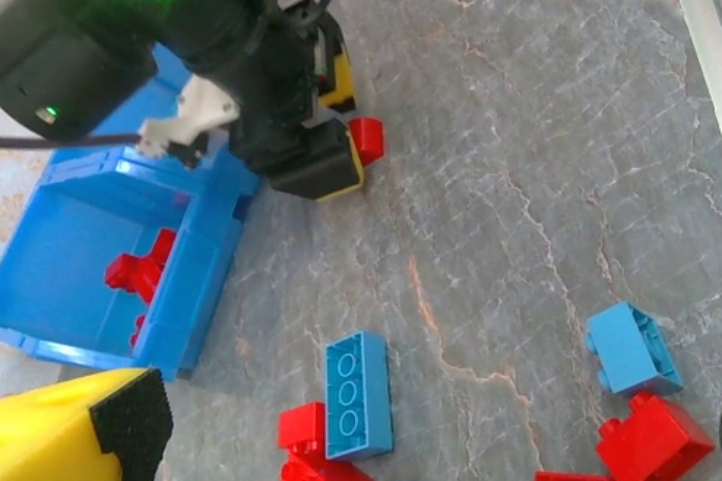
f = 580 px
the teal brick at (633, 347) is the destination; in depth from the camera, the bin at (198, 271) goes closer
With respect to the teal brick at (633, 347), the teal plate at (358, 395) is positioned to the left in the frame.
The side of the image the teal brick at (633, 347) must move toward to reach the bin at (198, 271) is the left.
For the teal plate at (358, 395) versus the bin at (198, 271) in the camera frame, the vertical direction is down.
